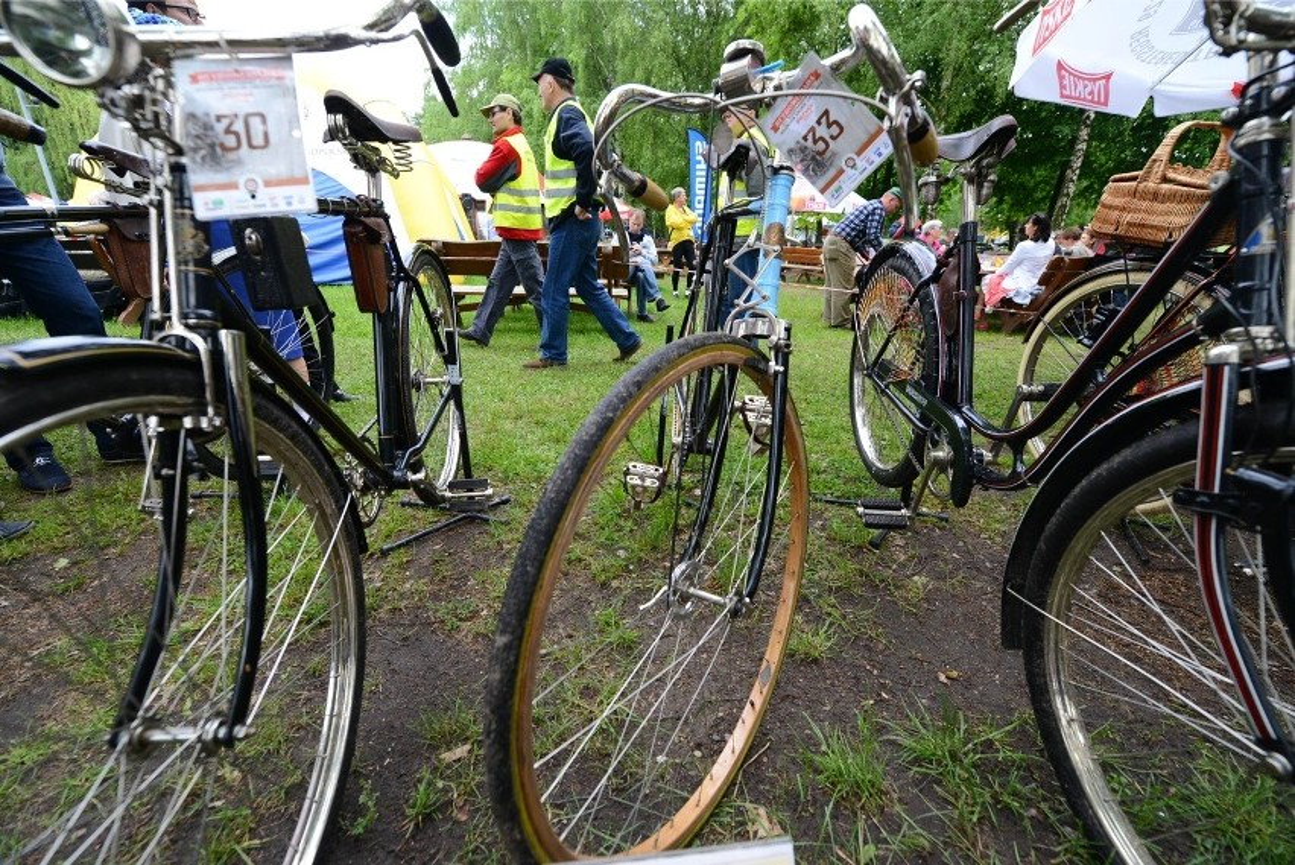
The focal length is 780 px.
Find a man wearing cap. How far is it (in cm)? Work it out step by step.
Pixel: (572, 222)
Edges: (560, 58), (566, 362)
Size in the image = sqrt((566 - 560)**2 + (362 - 58)**2) = 304 px
Actual size ~ 156.0 cm
Depth = focal length * actual size / size in the image = 780 * 156.0 / 304 = 400.3 cm
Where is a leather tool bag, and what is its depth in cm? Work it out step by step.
Pixel: (368, 260)
Edges: (362, 218), (376, 310)
Size in the image = sqrt((376 - 362)**2 + (310 - 218)**2) = 93 px
Actual size ~ 20.9 cm
Depth = focal length * actual size / size in the image = 780 * 20.9 / 93 = 175.3 cm
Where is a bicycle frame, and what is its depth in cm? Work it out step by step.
Pixel: (1075, 385)
Edges: (926, 430), (1236, 205)
Size in the image = sqrt((1236 - 926)**2 + (430 - 205)**2) = 383 px
Actual size ~ 77.5 cm
Depth = focal length * actual size / size in the image = 780 * 77.5 / 383 = 157.8 cm
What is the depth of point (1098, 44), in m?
3.456
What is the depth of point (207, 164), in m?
1.032
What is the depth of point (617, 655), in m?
1.705
